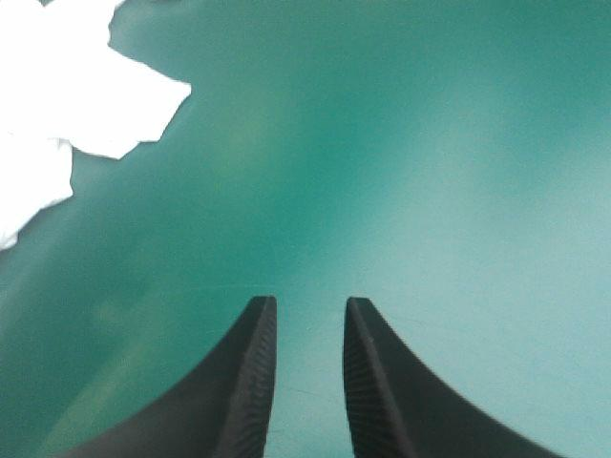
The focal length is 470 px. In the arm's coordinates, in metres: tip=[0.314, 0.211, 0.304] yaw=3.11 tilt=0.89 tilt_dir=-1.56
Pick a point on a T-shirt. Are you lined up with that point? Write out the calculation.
T-shirt: at (75, 94)
Where the gripper would land if lowered straight down: (322, 423)
Gap right in the picture ≈ -0.221 m
Gap up in the picture ≈ 0.268 m
Picture right, in the arm's axes = (cos(yaw), sin(yaw)) = (cos(3.11), sin(3.11)) = (-1.000, 0.032)
Picture up, in the arm's axes = (-sin(yaw), cos(yaw)) = (-0.032, -1.000)
Move = gap right × picture right + gap up × picture up = -0.221 × (-1.000, 0.032) + 0.268 × (-0.032, -1.000) = (0.212, -0.275) m
Target = tip + move = (0.314, 0.211) + (0.212, -0.275) = (0.526, -0.064) m
Distance to move = √(0.212² + (-0.275)²) = 0.347 m
Lined up (within 0.02 m)? 0.347 ≥ 0.02, so no
